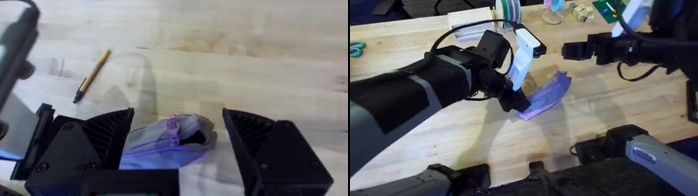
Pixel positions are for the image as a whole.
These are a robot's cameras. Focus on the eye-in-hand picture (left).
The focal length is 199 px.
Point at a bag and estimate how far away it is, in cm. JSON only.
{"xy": [162, 144], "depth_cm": 28.6}
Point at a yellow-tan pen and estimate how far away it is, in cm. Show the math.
Location: (93, 75)
Edge pixels: (73, 103), (108, 49)
Size in the image = √((108 − 73)² + (103 − 49)²) = 64 px
Physical size ≈ 14.7 cm
Depth = focal length × physical size / size in the image = 199 × 14.7 / 64 = 45.7 cm
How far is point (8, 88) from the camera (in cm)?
17.5
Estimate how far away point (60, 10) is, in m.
0.532
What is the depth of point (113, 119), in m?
0.159
